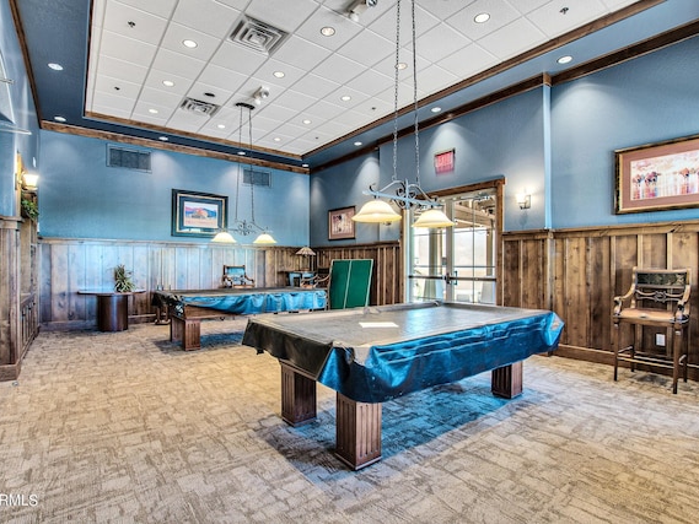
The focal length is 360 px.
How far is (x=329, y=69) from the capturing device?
16.5ft

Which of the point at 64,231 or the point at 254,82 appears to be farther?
the point at 64,231

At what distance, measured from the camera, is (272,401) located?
3272 millimetres

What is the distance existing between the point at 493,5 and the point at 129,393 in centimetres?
532

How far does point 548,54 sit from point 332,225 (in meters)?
5.77

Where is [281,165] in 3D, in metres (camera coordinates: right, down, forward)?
(-1.81, -2.59, 9.59)

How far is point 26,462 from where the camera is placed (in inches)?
87.4

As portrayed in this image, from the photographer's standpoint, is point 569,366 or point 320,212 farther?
point 320,212

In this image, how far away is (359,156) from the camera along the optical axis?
844 centimetres

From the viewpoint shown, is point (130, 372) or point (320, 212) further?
point (320, 212)

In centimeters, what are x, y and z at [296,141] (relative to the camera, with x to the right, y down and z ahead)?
(-119, -271, 810)

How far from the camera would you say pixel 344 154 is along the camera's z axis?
8.74 m

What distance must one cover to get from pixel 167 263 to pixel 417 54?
21.1 feet

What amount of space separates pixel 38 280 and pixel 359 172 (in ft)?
21.2

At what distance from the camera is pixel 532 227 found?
17.0 ft

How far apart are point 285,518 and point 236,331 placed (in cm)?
503

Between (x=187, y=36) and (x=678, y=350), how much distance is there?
622cm

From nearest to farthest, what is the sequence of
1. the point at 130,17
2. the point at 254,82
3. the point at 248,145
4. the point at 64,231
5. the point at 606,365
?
the point at 130,17 → the point at 606,365 → the point at 254,82 → the point at 64,231 → the point at 248,145

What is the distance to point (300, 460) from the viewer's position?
2.29m

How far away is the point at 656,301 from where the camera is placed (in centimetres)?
406

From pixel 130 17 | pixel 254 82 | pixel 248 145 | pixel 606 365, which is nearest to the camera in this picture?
pixel 130 17

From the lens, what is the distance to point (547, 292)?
16.5 feet

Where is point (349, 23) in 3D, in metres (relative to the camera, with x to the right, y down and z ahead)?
(0.00, -2.66, 4.04)
